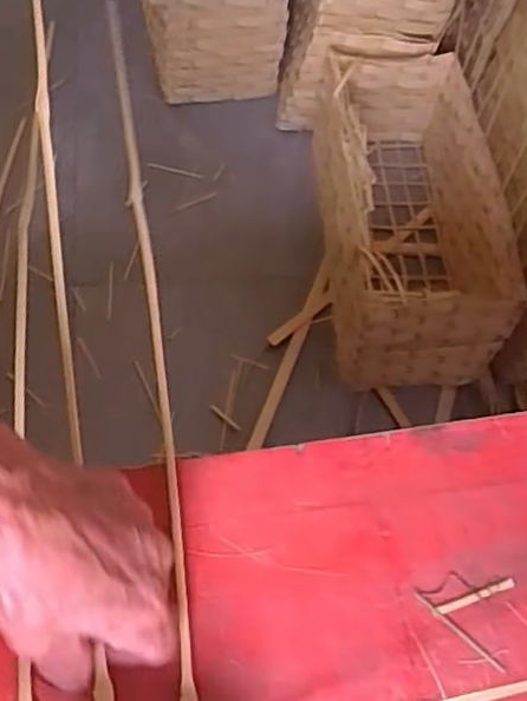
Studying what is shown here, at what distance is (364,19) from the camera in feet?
3.33

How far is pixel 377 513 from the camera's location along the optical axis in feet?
1.43

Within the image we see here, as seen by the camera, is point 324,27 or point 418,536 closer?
point 418,536

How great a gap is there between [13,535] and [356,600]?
0.663ft

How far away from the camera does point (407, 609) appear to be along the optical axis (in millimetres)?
416

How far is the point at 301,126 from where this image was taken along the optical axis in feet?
3.84

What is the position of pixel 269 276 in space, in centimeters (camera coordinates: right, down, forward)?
(0.9, -10.5, 107.3)

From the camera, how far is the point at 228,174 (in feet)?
3.78

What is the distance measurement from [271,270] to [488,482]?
2.189 ft

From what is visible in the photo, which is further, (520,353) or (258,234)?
(258,234)

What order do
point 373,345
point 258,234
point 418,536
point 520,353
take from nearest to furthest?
point 418,536 < point 373,345 < point 520,353 < point 258,234

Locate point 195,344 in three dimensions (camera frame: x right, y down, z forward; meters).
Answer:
(-0.093, -0.009, 1.036)

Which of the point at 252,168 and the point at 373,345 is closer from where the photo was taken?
the point at 373,345

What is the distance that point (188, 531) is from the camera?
427 mm

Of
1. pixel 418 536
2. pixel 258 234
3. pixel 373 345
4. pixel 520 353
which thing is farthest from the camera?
pixel 258 234

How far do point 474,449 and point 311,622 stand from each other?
0.454 ft

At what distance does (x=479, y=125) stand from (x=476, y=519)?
0.70 meters

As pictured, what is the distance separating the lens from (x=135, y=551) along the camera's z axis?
0.33 meters

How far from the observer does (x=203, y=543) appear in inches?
16.72

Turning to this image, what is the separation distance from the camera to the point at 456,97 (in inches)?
40.64

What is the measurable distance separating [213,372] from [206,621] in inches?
24.51

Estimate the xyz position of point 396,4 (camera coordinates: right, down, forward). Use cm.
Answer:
(17.6, -45.8, 99.5)

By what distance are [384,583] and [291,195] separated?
0.80 m
